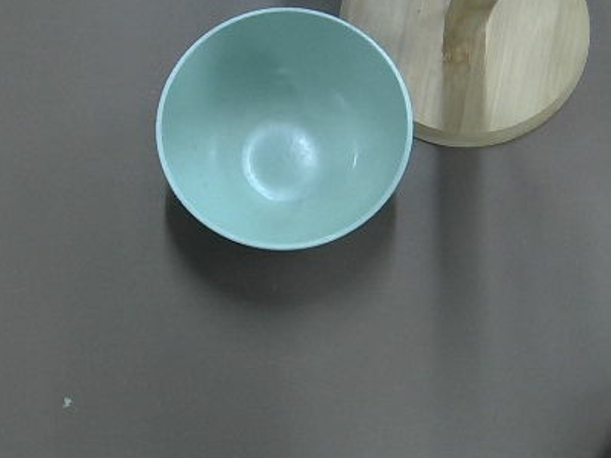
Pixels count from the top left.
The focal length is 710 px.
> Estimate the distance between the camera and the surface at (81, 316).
Approx. 40.7 cm.
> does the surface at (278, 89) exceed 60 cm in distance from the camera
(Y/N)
N.
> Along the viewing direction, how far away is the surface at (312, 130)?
Approx. 42.0 cm.
